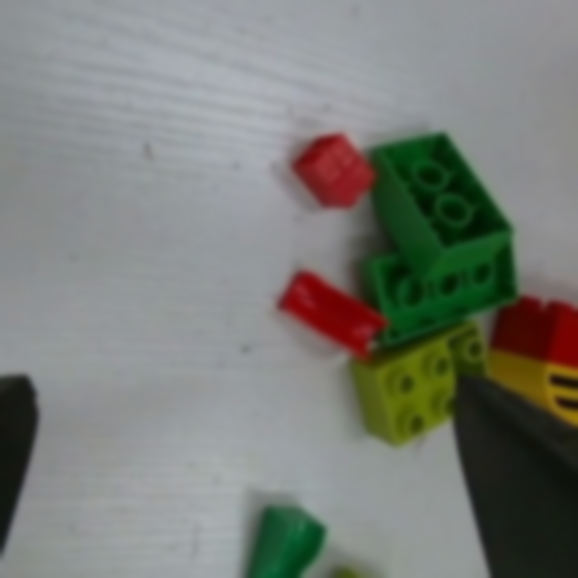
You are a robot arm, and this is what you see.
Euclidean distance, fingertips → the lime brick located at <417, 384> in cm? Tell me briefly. Distance is 11.8 centimeters.
